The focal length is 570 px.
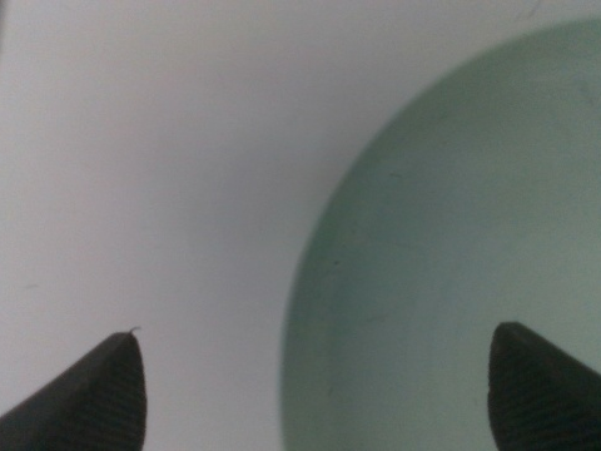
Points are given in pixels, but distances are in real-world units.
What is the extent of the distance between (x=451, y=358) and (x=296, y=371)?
48 millimetres

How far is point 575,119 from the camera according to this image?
0.175 meters

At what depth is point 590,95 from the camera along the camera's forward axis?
17.5 cm

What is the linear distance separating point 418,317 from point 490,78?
7.6 centimetres

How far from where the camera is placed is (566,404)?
0.289ft

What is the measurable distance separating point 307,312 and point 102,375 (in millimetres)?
86

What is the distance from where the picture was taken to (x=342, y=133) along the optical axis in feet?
0.579

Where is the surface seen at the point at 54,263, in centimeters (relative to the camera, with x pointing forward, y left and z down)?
(17.6, 7.6, 1.2)

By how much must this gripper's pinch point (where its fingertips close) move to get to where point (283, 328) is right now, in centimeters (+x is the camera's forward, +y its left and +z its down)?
(5.6, 0.8, 0.1)

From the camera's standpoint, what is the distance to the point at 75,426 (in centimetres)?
8.7

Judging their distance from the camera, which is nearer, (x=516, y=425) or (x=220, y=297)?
(x=516, y=425)

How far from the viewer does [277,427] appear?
0.573ft

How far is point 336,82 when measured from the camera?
176 millimetres

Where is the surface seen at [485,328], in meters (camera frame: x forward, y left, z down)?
(0.174, -0.056, 0.032)

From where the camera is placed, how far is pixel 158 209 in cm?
17.6

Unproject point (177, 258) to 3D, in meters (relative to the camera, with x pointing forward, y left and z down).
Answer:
(0.176, 0.038, 0.010)

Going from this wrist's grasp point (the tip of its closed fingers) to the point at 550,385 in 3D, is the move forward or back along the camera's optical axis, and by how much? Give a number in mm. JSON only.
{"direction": "back", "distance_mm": 27}

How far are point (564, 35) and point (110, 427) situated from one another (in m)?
0.165

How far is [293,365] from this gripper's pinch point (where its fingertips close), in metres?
0.057

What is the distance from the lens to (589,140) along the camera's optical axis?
175 millimetres

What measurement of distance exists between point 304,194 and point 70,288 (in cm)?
7.8

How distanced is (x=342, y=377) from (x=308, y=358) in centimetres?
1.2

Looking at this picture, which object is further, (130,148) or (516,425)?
(130,148)

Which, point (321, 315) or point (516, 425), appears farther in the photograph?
point (321, 315)

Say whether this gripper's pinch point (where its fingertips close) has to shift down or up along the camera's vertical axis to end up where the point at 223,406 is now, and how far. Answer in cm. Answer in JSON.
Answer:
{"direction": "down", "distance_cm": 2.5}
